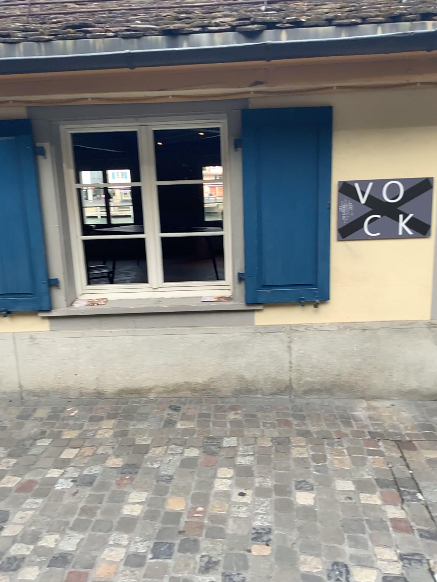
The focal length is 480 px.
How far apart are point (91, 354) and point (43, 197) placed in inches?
44.0

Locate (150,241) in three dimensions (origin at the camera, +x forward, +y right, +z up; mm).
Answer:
(3477, -486, 315)

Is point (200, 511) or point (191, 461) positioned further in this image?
point (191, 461)

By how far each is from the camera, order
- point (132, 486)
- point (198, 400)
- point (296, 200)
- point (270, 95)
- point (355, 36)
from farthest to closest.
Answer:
point (198, 400) > point (296, 200) > point (270, 95) > point (355, 36) > point (132, 486)

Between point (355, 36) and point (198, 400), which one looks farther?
point (198, 400)

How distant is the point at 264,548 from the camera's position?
6.68 feet

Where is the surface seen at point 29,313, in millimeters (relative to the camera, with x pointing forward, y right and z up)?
(3303, -1288, -200)

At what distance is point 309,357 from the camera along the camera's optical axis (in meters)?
3.37

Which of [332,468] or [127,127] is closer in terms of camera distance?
[332,468]

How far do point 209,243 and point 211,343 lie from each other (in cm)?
73

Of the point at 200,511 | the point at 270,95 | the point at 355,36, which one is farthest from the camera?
the point at 270,95

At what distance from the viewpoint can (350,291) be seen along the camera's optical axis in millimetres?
3293

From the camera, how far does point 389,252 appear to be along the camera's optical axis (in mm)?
3234

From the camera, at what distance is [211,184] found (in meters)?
3.39

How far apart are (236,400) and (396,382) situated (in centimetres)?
114

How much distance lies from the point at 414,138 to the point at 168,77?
1601 mm

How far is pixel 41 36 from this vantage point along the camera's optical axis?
2.68 meters

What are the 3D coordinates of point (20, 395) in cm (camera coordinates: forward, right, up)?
(344, -141, -79)

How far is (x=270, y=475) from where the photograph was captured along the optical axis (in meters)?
2.52

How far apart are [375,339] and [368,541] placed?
1.54 meters

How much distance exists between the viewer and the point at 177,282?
3.55m

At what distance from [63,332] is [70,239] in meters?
0.66

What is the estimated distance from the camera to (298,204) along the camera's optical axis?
3154 millimetres
